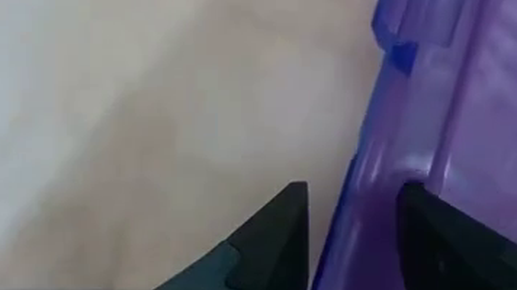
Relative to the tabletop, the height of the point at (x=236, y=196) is 0 millimetres.
